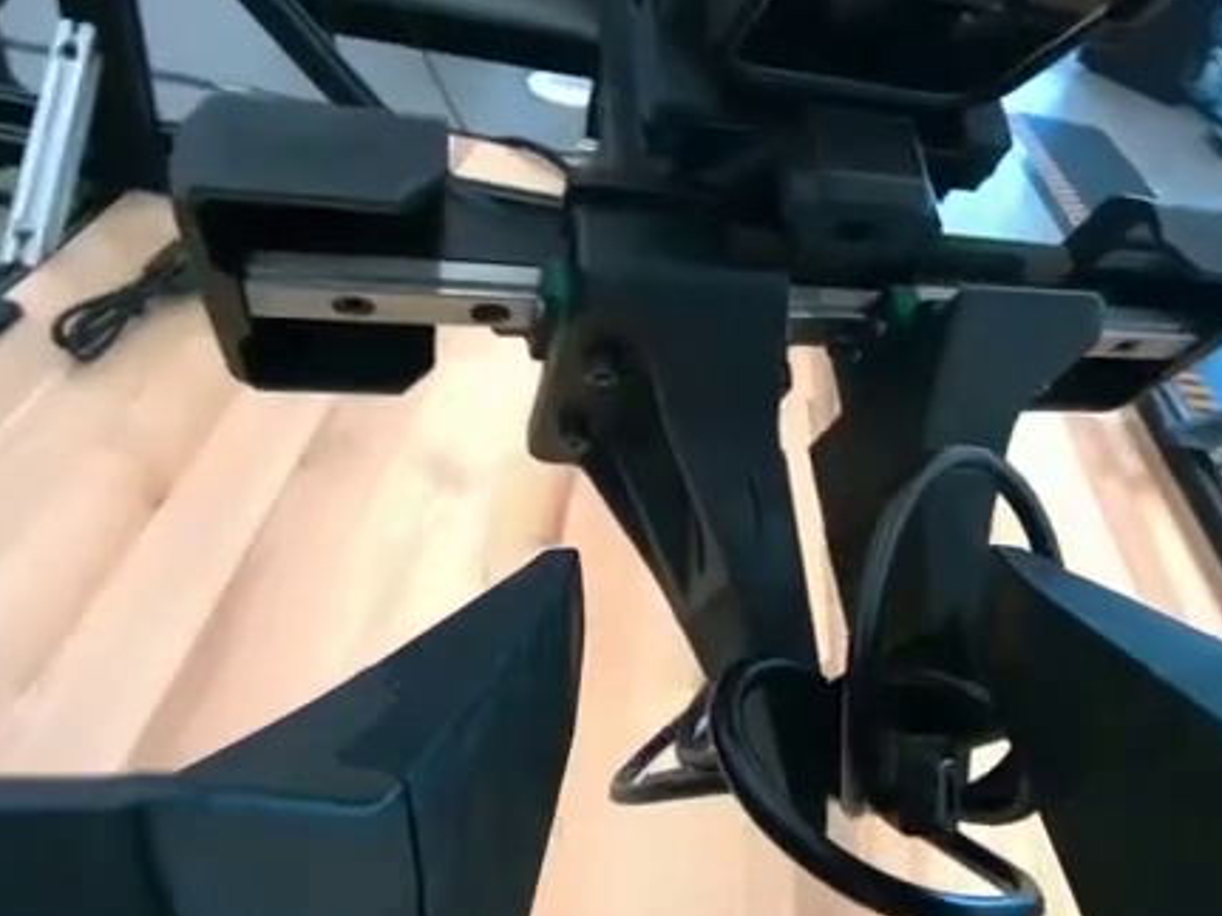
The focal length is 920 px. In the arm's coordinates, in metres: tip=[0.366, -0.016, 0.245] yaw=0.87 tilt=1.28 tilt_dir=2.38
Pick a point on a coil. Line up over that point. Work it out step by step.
Coil: pixel (800, 733)
Going straight down, the gripper lands: below the image
Offset right in the image ≈ 0.007 m
Offset up in the image ≈ -0.003 m
Image right, in the arm's axes = (cos(yaw), sin(yaw)) = (cos(0.87), sin(0.87)) = (0.645, 0.764)
Image up, in the arm's axes = (-sin(yaw), cos(yaw)) = (-0.764, 0.645)
Move = offset right · image right + offset up · image up = 0.007 · (0.645, 0.764) + (-0.003) · (-0.764, 0.645) = (0.007, 0.003) m
Goal = tip + move = (0.366, -0.016) + (0.007, 0.003) = (0.373, -0.013) m
Distance to move = √(0.007² + 0.003²) = 0.008 m
Lined up to begin with (within 0.02 m)? 0.008 < 0.02, so yes
